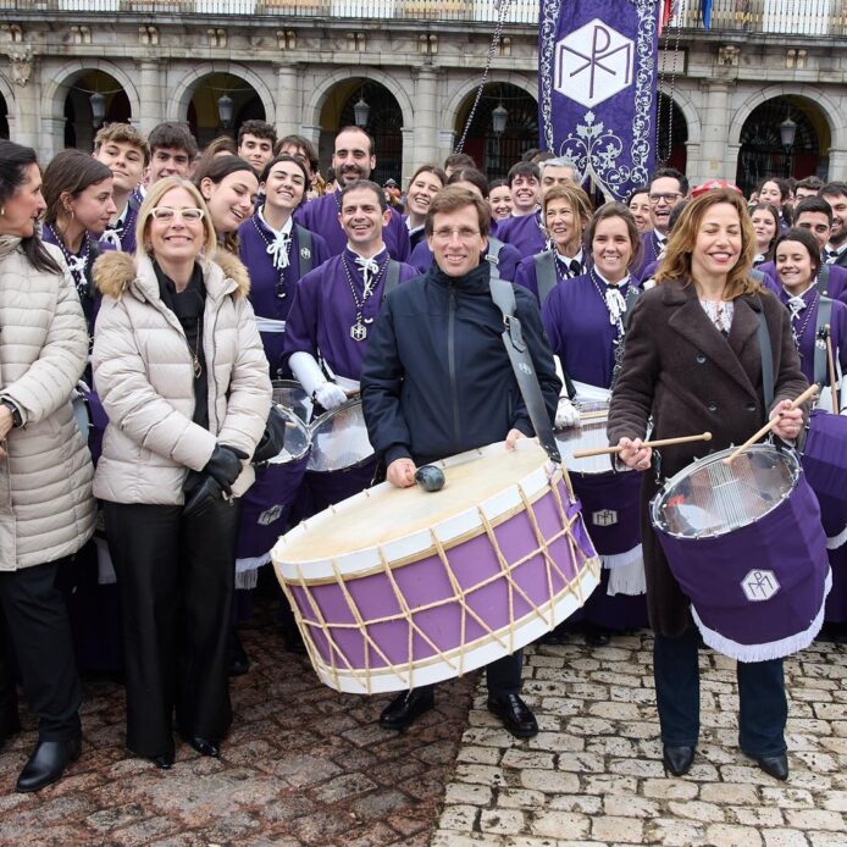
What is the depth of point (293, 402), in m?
5.15
